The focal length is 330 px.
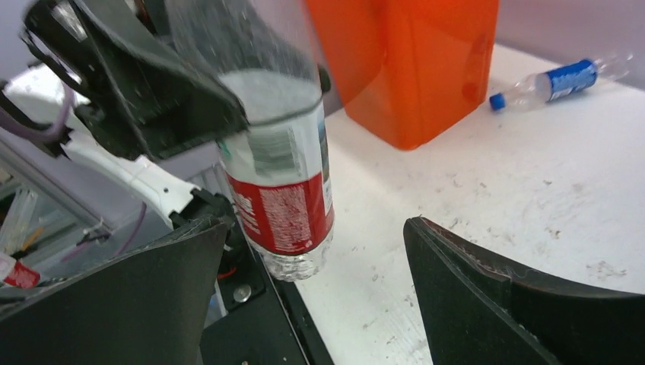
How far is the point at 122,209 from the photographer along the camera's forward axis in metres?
0.745

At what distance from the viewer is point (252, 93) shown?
139 mm

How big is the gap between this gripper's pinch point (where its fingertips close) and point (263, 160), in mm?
37

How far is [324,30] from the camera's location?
613 millimetres

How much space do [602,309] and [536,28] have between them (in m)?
0.872

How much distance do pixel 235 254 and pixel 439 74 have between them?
458 mm

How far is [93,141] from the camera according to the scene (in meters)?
0.462

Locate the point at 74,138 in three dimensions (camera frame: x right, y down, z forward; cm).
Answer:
(-34.3, -6.0, 45.6)

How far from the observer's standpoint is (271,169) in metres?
0.158

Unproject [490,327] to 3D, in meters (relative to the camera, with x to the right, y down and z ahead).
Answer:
(0.040, 0.034, 0.077)

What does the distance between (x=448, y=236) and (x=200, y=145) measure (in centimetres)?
12.4

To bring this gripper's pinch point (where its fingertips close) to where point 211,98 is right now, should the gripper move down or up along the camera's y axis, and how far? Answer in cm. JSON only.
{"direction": "up", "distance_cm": 5.4}

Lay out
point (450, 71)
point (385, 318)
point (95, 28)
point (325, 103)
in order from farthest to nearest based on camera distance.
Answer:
point (325, 103) > point (450, 71) > point (385, 318) > point (95, 28)

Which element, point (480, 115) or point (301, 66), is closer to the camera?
point (301, 66)

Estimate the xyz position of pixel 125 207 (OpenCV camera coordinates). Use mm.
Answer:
(-443, 59, 748)

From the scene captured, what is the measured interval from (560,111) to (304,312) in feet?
1.906

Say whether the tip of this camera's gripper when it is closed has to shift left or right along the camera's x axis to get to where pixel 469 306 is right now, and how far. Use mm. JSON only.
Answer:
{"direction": "right", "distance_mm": 43}

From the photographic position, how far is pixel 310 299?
494mm

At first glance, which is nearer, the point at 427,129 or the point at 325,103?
the point at 427,129

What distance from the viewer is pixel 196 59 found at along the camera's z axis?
14.3cm

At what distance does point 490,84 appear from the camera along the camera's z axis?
71.5 centimetres

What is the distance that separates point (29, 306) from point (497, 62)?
0.895 meters

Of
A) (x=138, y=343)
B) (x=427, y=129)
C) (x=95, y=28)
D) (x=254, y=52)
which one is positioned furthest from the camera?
(x=427, y=129)

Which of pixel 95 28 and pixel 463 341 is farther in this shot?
pixel 95 28

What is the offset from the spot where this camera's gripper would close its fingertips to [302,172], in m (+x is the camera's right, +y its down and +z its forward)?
(-0.006, -0.023, 0.013)

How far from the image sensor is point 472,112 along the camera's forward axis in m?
0.671

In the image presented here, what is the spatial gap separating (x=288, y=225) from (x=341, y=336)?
32.3 centimetres
